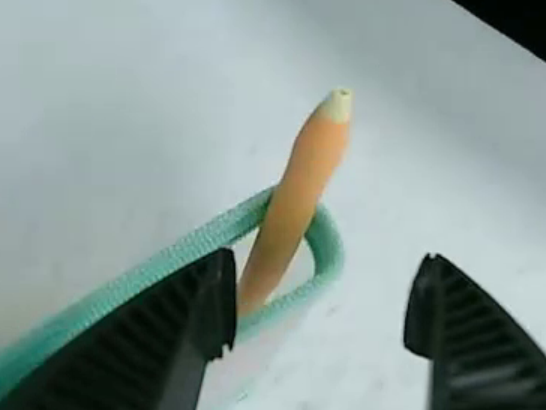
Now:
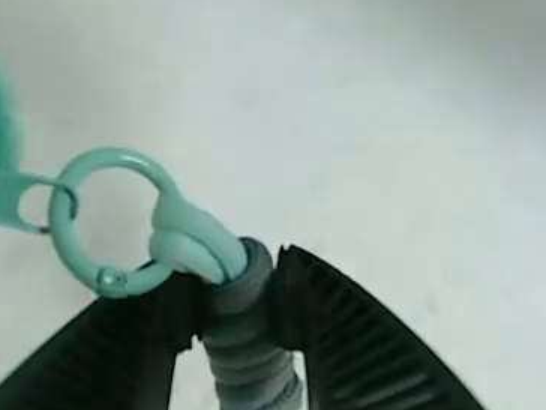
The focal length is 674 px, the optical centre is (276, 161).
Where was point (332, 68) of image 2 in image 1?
out of view
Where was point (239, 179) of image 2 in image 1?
hidden
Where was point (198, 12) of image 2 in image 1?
[451, 239]
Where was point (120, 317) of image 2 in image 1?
on the gripper
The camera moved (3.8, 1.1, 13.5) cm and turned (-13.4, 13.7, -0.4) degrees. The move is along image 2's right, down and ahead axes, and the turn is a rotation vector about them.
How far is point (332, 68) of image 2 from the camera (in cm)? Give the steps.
In image 1: out of view, so can't triangulate
Depth ≈ 28.9 cm
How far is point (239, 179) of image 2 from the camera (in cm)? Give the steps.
In image 1: hidden, so can't triangulate
Depth ≈ 26.3 cm
